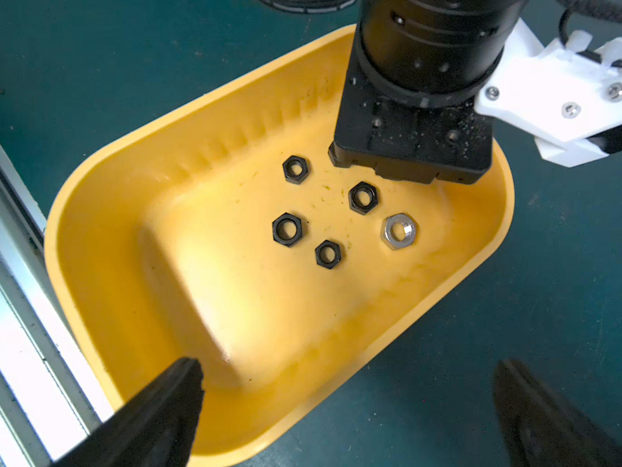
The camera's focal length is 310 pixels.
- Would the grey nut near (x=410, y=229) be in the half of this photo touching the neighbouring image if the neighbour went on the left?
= no
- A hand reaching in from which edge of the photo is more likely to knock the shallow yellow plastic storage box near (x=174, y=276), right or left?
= left
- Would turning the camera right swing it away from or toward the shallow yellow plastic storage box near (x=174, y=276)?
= away from
